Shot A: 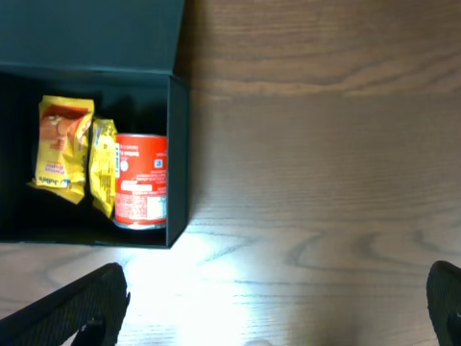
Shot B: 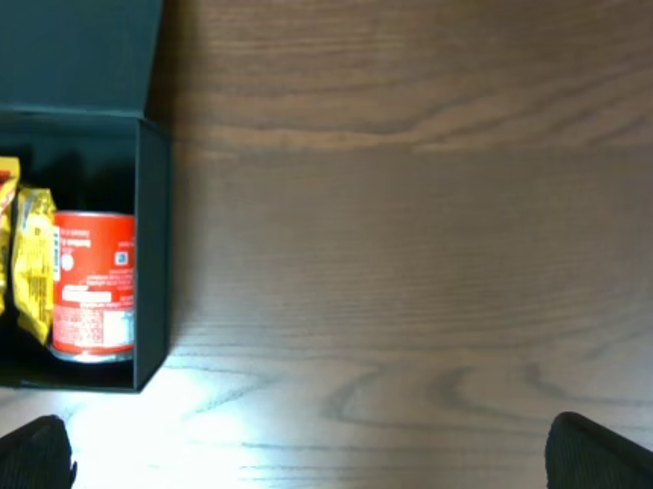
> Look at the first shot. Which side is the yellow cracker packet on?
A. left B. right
A
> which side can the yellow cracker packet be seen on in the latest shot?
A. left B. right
A
